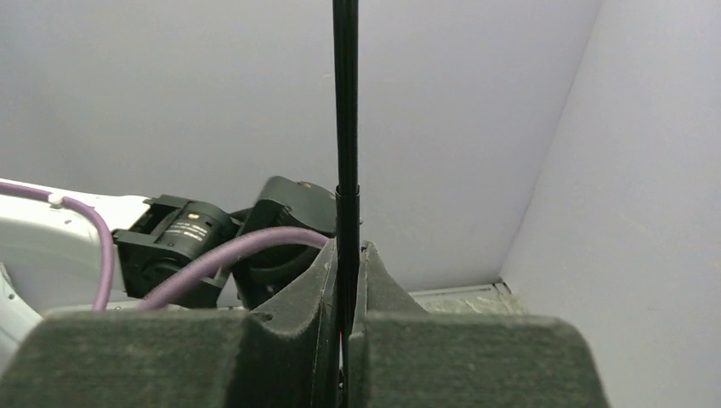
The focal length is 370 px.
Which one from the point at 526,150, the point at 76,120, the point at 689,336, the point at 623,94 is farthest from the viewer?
the point at 526,150

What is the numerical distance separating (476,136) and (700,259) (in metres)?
0.377

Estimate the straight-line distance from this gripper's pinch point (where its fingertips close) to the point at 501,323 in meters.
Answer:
0.117

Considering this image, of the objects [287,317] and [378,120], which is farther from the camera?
[378,120]

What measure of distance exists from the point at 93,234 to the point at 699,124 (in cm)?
68.7

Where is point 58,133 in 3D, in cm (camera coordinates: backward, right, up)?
(-54.9, -46.5, 10.4)

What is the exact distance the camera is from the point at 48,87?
517mm

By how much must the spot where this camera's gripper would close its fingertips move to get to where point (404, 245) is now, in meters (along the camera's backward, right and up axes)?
(-0.652, 0.086, -0.074)

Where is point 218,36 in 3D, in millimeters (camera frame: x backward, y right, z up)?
(-528, -214, 239)

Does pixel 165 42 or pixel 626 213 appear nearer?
pixel 165 42

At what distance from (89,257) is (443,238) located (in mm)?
662

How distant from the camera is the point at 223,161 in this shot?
2.040ft

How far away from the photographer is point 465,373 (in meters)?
0.030

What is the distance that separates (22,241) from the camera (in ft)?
0.890

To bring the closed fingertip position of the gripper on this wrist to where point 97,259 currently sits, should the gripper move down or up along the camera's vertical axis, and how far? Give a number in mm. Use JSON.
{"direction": "down", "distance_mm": 24}

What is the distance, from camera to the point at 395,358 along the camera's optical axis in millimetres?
31

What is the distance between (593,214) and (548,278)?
0.584 ft

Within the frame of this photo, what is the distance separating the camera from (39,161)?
1.846 feet

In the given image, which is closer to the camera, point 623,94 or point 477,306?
point 623,94

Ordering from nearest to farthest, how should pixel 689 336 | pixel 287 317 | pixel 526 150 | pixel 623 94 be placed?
pixel 287 317
pixel 689 336
pixel 623 94
pixel 526 150

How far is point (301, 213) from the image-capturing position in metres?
0.255

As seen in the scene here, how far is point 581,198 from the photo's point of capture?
67.9cm

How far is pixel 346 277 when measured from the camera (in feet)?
0.351

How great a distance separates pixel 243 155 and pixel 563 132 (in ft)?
1.973

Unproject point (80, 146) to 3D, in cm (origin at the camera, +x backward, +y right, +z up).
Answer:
(-56.4, -44.4, 8.6)

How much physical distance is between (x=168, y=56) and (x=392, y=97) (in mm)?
344

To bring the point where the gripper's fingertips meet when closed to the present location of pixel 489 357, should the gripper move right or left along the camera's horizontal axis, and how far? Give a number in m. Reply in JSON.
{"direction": "right", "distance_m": 0.016}
